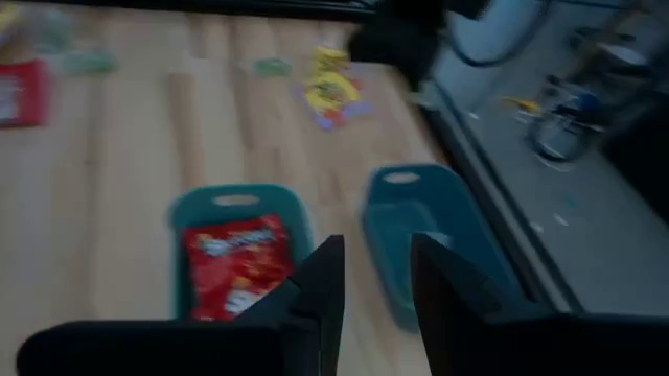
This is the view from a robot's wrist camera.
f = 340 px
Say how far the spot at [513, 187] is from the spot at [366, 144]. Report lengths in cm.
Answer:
~150.5 centimeters
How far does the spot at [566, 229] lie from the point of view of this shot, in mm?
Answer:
~1602 millimeters
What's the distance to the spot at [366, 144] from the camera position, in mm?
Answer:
~420 millimeters
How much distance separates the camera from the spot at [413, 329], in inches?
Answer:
~11.6 inches
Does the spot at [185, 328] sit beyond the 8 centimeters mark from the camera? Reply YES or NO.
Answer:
NO
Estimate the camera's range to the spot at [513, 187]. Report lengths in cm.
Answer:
~167.3 centimeters
